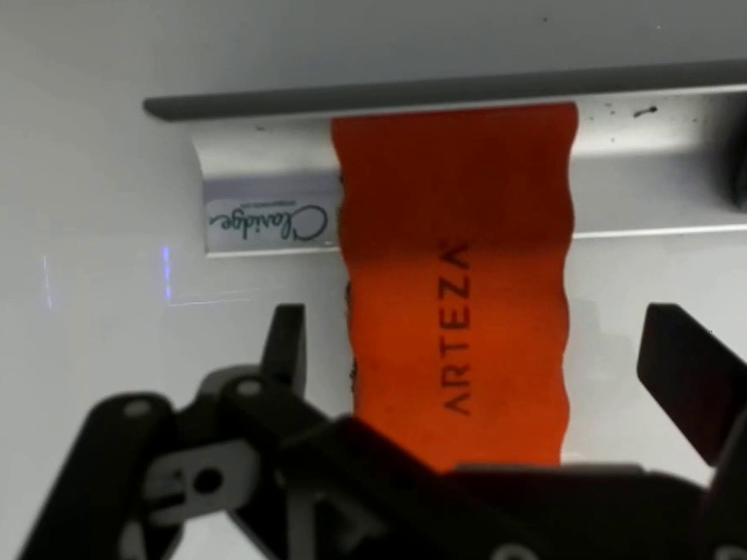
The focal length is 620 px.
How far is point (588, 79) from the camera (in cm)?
13.9
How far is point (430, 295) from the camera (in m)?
0.147
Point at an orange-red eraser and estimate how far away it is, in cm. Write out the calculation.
Position in the image: (400, 203)
Edges: (349, 295), (563, 283)
Apparent span = √((563 - 349)² + (295 - 283)²) = 214 px
Actual span ≈ 5.0 cm
Distance from the camera = focal length · actual span / apparent span = 620 · 5.0 / 214 = 14.5 cm
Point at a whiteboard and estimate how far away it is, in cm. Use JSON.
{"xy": [18, 416], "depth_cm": 22.6}
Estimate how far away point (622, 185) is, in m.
0.187
